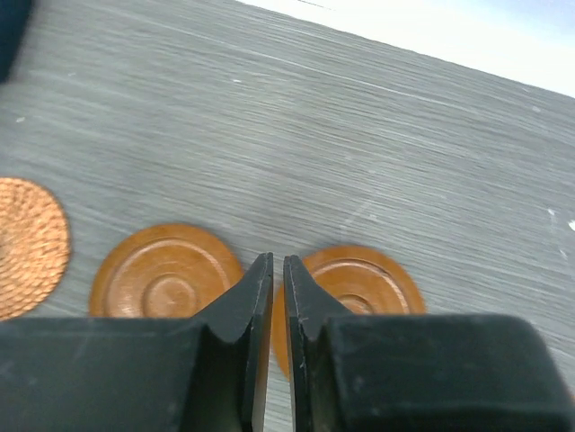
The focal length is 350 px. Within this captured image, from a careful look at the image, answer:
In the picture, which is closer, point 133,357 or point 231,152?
point 133,357

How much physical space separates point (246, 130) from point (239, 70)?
0.053m

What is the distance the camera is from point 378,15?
0.942ft

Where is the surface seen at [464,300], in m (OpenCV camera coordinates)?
(0.132, 0.058, 0.253)

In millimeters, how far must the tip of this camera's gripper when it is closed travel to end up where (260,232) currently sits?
113

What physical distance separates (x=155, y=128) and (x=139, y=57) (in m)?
0.065

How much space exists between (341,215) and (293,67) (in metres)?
0.127

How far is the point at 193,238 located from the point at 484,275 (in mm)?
213

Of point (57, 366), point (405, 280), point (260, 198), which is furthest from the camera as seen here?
point (260, 198)

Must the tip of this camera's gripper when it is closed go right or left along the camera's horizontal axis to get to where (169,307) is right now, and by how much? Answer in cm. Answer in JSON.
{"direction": "left", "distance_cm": 7.6}

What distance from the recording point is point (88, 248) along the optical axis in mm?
257

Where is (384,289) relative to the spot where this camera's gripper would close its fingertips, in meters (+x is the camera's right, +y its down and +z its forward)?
(0.072, 0.030, 0.095)

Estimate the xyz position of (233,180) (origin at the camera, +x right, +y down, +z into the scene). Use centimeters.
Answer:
(-3.7, -3.0, 26.8)

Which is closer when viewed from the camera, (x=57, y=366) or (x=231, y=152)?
(x=57, y=366)

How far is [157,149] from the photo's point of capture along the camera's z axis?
10.69 inches

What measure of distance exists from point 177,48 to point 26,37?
125 millimetres

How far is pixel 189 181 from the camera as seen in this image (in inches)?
10.52

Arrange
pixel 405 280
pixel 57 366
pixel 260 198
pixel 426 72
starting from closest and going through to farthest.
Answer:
pixel 57 366 < pixel 405 280 < pixel 260 198 < pixel 426 72

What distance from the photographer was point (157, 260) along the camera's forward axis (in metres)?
0.246

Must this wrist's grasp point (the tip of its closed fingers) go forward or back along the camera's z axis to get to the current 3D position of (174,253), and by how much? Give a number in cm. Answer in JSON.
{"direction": "forward", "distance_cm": 9.8}

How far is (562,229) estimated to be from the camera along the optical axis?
0.264 meters

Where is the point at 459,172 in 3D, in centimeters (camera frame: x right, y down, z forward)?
(13.7, -3.7, 27.1)

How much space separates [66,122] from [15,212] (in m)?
0.078

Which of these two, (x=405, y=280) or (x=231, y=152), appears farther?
(x=231, y=152)

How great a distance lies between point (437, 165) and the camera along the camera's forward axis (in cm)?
27.2

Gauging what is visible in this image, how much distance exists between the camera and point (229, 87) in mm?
282

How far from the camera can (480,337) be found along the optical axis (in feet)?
0.105
